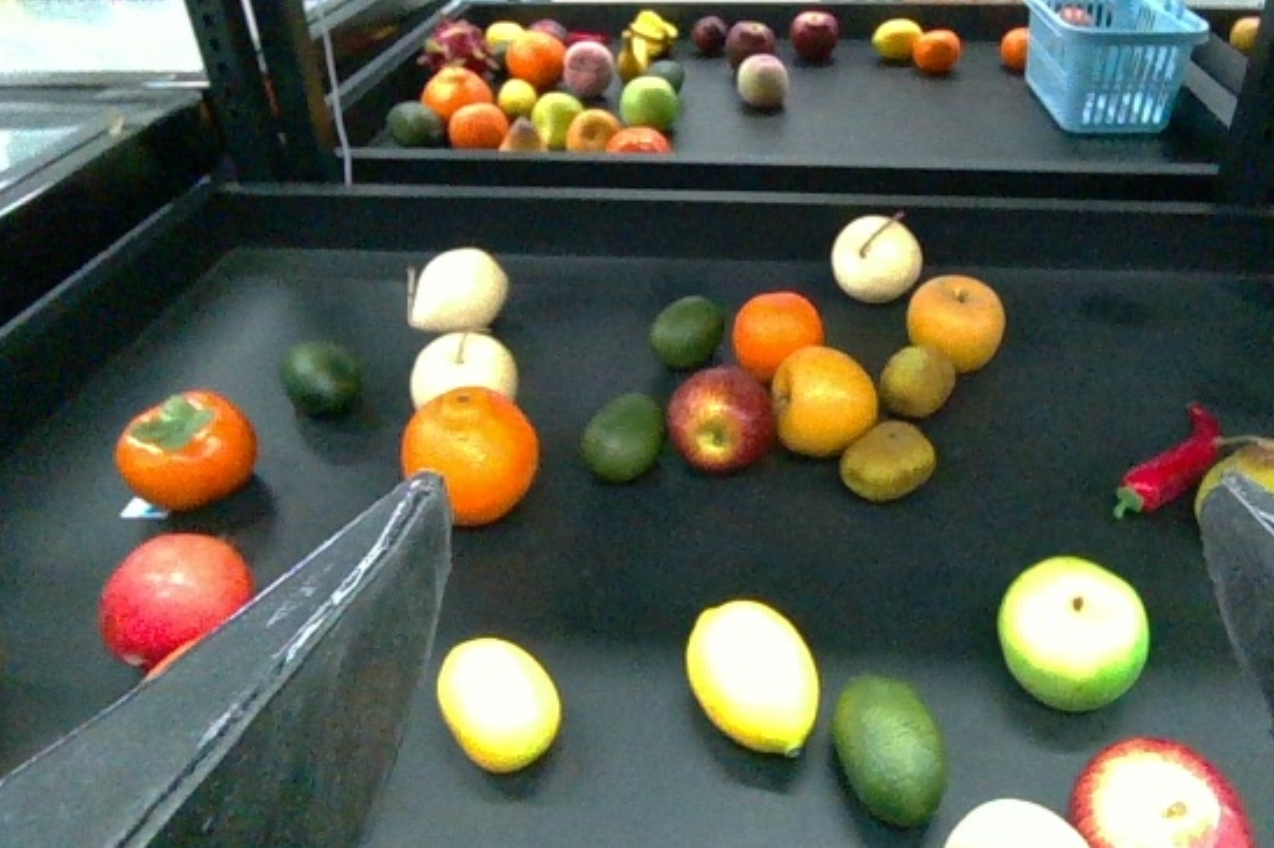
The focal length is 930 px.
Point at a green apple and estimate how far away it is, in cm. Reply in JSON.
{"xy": [1072, 632], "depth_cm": 52.2}
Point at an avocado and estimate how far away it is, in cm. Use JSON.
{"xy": [888, 748], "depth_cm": 48.0}
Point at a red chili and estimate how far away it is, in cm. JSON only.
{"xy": [1168, 464], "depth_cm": 68.8}
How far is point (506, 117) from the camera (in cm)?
139.4
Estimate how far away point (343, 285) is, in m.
0.967
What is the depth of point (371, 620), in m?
0.082
